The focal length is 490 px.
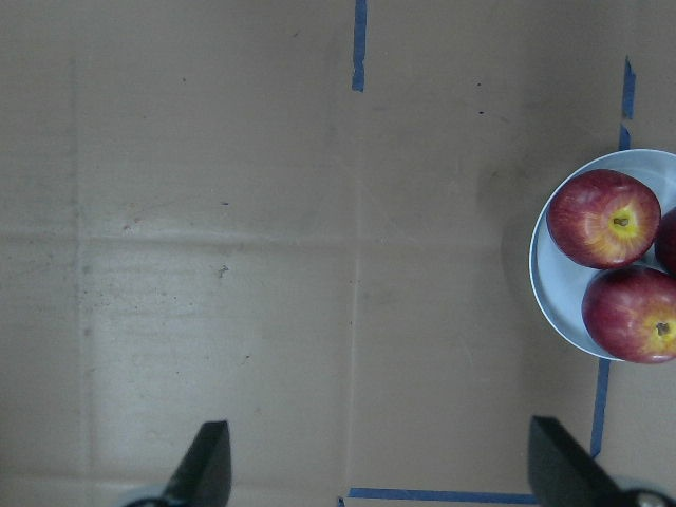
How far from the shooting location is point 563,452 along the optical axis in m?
0.123

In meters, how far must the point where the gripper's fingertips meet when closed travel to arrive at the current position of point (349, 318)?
0.283

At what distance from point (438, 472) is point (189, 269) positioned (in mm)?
298

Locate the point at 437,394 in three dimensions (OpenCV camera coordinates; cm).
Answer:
(8.6, 13.3, 44.9)

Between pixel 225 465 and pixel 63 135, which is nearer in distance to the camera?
pixel 225 465

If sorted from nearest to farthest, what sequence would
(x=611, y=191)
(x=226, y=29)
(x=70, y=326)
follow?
(x=611, y=191)
(x=226, y=29)
(x=70, y=326)

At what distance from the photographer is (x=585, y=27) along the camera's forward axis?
1.364 ft

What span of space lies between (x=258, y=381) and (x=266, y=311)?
6.7cm

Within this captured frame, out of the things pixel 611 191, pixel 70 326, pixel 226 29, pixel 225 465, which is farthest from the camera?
pixel 70 326

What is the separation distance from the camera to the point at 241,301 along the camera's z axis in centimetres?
44.2

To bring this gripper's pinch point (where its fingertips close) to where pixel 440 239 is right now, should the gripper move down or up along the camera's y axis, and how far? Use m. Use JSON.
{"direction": "up", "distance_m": 0.070}

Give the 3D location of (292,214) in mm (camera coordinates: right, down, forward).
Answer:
(-47, -31, 434)

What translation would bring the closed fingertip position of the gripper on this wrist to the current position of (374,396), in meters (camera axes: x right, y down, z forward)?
(0.017, 0.075, 0.290)

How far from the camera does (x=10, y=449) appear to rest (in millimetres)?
458

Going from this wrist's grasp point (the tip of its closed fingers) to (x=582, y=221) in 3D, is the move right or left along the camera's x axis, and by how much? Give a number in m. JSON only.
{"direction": "right", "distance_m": 0.168}

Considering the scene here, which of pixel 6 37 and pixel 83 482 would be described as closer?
pixel 6 37

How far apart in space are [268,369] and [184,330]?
0.085 m

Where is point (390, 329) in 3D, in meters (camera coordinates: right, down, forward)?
(0.042, 0.072, 0.444)

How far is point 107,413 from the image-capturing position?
1.488 ft

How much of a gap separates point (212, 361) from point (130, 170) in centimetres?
18.7

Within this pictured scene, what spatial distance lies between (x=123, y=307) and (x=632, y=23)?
511 mm

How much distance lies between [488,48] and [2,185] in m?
0.444

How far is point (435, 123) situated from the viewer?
0.425 m

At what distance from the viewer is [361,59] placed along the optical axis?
1.379 ft

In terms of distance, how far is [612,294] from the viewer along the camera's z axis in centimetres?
38.7

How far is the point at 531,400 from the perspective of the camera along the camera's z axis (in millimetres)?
449
